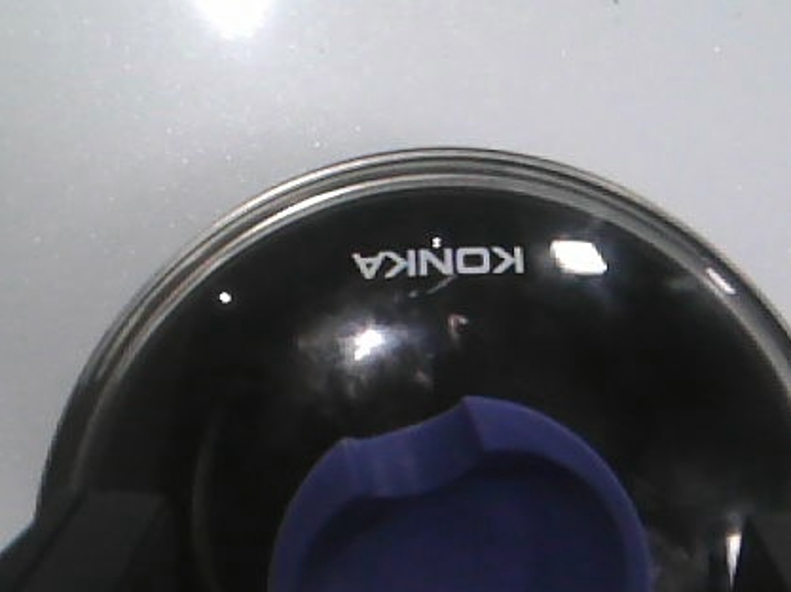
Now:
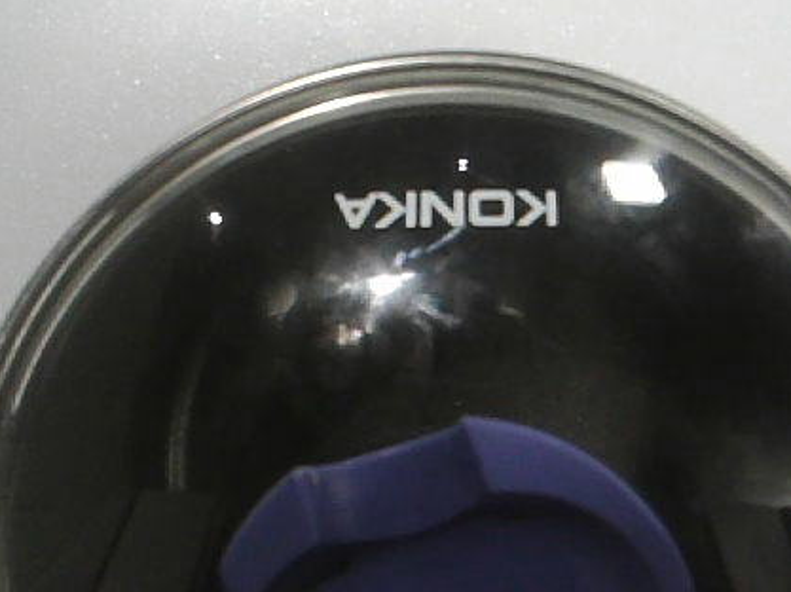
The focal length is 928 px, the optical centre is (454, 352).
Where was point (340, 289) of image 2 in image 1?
[359, 323]
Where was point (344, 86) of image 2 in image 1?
[351, 176]
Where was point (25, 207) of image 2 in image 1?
[71, 296]
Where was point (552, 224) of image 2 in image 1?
[520, 272]
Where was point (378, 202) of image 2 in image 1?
[386, 258]
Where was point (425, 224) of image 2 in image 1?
[423, 274]
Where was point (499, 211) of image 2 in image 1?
[479, 262]
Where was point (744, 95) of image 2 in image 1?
[669, 181]
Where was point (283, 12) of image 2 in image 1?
[287, 128]
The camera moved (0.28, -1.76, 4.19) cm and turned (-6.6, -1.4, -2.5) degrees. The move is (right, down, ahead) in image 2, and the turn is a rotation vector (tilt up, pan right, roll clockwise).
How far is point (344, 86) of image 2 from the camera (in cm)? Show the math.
Same point in image 1: (351, 176)
Lens distortion: small
Without the rotation = (351, 176) rotated by (6.6, 1.4, 2.5) degrees = (382, 59)
Disparity in x = 382 - 344 = 38 px
Pixels from centre = 382 - 454 = -72 px
Depth = (focal length · move right - pixels from centre · move ahead) / disparity = (928 · 0.28 - (-72) · 4.19) / 38 = (259.84 - (-301.68)) / 38 = 561.52 / 38 = 14.8 cm
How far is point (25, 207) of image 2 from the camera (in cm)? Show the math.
Same point in image 1: (71, 296)
Lens distortion: small
Without the rotation = (71, 296) rotated by (6.6, 1.4, 2.5) degrees = (97, 172)
Disparity in x = 97 - 25 = 72 px
Pixels from centre = 97 - 454 = -357 px
Depth = (focal length · move right - pixels from centre · move ahead) / disparity = (928 · 0.28 - (-357) · 4.19) / 72 = (259.84 - (-1495.83)) / 72 = 1755.67 / 72 = 24.4 cm
